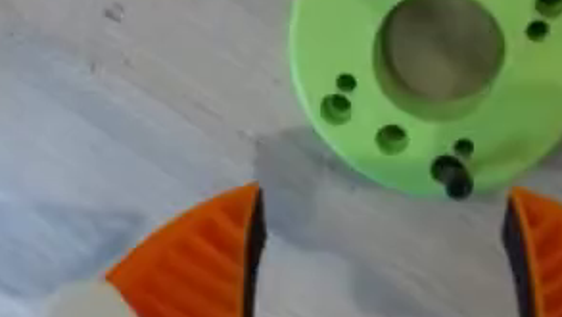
1. camera to the spot at (309, 233) distance pls
25.5 cm
2. camera to the green disc at (445, 37) distance pls
21.4 cm
3. camera to the spot at (117, 45) distance pls
24.6 cm
